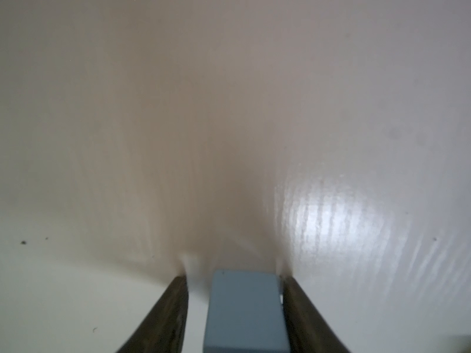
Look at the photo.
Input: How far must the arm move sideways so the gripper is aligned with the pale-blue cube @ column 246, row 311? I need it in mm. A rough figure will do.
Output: right: 5 mm
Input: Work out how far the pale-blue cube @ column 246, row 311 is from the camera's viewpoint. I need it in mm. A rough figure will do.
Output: 76 mm
